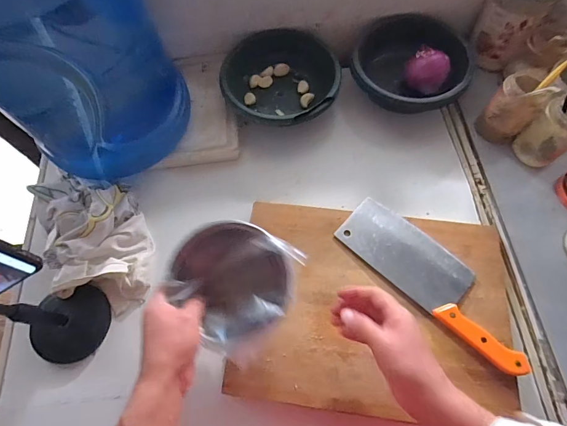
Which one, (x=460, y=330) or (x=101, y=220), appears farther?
(x=101, y=220)

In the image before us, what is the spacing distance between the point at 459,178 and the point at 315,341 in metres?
0.36

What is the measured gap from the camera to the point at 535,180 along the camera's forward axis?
1.950ft

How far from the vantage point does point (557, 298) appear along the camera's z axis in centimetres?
52.6

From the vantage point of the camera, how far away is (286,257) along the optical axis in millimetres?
422

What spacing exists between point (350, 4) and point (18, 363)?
2.559 ft

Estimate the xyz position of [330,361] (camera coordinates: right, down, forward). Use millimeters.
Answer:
(63, 199, 493)

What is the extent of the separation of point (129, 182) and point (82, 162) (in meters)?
0.08

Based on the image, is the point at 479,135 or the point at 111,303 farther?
the point at 479,135

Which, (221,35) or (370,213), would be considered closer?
(370,213)

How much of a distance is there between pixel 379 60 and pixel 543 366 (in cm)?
54.8

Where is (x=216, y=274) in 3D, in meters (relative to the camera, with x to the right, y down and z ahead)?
(-0.081, 0.074, 0.436)

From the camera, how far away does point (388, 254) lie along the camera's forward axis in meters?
0.54

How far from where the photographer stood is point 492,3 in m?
0.61

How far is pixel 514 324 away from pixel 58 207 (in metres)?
0.70

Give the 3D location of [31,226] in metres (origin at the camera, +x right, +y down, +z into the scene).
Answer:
(-0.427, 0.022, 0.599)

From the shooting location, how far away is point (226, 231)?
430mm

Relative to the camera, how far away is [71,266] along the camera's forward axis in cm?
53.0

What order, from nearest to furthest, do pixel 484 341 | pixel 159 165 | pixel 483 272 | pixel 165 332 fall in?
pixel 165 332
pixel 484 341
pixel 483 272
pixel 159 165

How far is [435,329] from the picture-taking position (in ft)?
1.65

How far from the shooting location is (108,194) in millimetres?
571

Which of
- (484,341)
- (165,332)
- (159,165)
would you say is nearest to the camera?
(165,332)

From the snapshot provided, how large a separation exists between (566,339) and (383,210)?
0.974 ft
